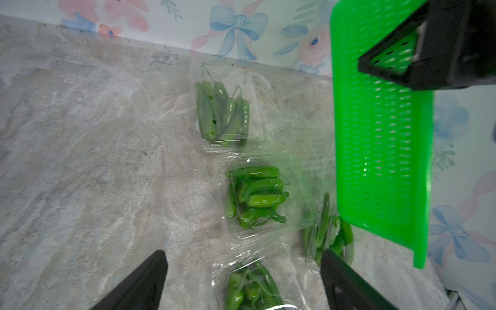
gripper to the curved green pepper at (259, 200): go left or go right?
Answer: right
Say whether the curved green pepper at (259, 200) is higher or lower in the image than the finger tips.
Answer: higher
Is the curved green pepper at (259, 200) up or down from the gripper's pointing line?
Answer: down
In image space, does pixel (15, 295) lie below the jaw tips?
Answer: yes
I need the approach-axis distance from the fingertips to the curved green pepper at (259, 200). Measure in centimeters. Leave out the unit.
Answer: 16.4
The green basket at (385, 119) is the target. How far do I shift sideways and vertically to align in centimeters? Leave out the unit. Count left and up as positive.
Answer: [-16.7, 3.3]
